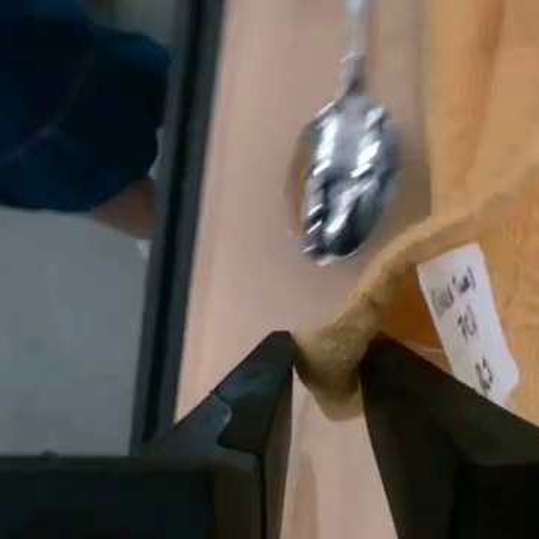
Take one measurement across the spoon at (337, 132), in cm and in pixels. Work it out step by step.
True size ≈ 2.9 cm
Endpoints: (303, 132), (397, 132)
Apparent size = 397 - 303 = 94 px
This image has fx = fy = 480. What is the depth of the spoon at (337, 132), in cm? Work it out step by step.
Distance from the camera = focal length * true size / apparent size = 480 * 2.9 / 94 = 14.8 cm
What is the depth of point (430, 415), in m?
0.07
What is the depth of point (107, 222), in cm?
56.0
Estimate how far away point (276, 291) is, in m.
0.17
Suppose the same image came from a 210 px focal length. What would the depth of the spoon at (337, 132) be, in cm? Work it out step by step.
Distance from the camera = focal length * true size / apparent size = 210 * 2.9 / 94 = 6.5 cm
